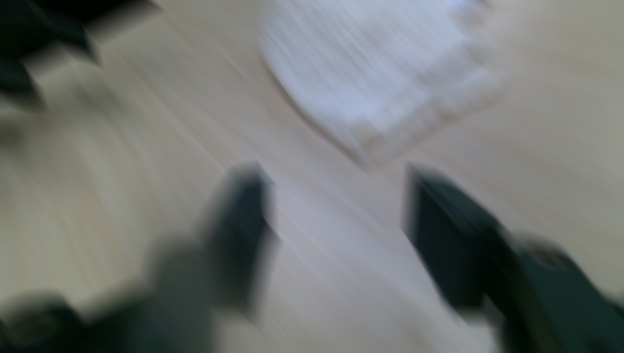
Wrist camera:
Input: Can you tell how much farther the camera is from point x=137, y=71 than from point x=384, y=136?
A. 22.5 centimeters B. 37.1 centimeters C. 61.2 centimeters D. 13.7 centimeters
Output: D
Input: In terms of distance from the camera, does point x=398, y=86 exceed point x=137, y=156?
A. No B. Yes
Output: A
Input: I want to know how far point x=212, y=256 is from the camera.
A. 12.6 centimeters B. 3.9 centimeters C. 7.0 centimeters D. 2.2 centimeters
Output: C
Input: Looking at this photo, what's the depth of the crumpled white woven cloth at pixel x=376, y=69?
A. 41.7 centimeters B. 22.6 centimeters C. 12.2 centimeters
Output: B
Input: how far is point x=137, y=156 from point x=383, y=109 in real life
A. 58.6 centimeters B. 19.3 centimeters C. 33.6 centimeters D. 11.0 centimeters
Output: B
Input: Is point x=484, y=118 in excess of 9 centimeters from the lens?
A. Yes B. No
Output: A
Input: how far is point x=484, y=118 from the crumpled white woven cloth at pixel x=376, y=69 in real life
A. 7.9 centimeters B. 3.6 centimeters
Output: A
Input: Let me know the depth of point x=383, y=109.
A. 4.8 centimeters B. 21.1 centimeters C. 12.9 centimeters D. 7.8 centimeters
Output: B
